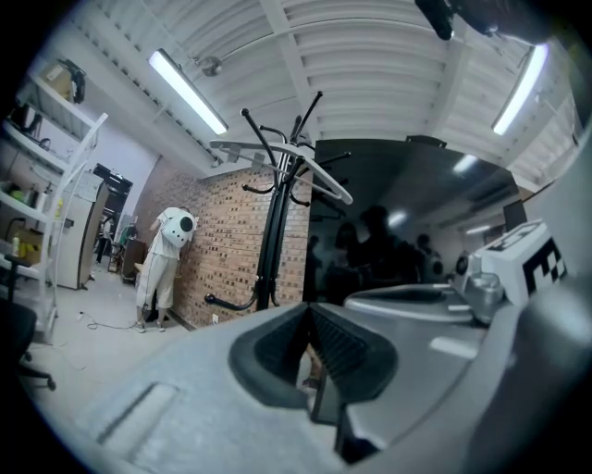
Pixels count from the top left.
How far does the rack located at (270,242) lie from the point of view of this shot?
approximately 0.35 metres
